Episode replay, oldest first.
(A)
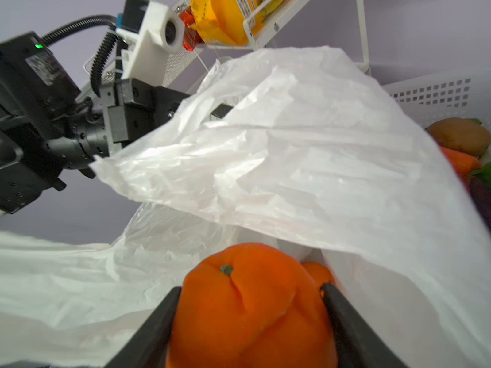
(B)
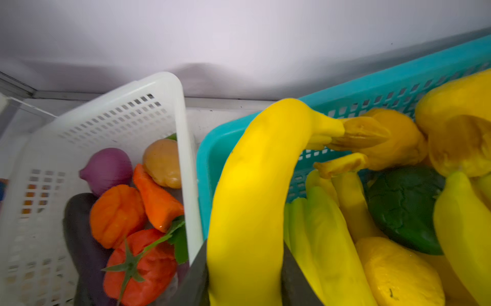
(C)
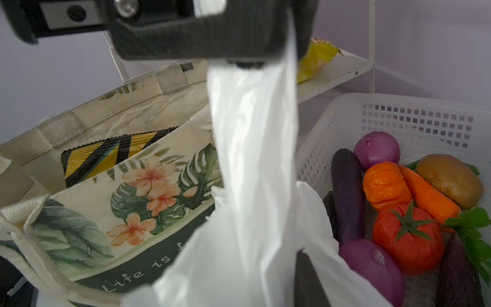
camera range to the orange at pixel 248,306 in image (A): 3.0 inches.
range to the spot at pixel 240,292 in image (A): 3.1 inches.
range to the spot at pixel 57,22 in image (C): 4.0 inches.
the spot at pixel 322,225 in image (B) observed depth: 5.7 inches.
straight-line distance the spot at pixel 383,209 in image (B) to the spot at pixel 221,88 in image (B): 10.3 inches.
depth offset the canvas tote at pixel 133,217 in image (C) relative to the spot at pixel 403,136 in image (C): -6.1 inches.
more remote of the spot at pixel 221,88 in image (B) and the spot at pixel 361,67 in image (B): The spot at pixel 221,88 in image (B).
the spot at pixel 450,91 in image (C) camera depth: 16.6 inches.
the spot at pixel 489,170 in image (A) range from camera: 11.2 inches.
